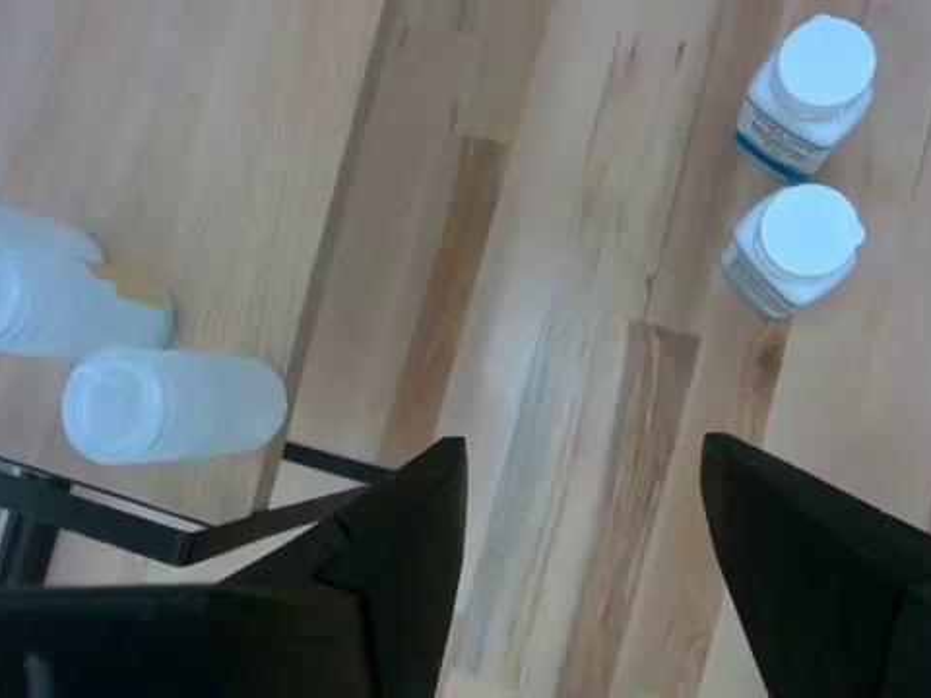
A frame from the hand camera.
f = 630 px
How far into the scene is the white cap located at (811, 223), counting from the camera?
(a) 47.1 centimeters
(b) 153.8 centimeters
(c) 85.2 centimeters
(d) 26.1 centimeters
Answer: (d) 26.1 centimeters
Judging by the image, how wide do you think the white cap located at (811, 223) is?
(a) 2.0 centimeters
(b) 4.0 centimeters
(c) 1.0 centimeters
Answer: (b) 4.0 centimeters
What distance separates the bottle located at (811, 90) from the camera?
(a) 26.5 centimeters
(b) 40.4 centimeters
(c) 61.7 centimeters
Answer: (a) 26.5 centimeters
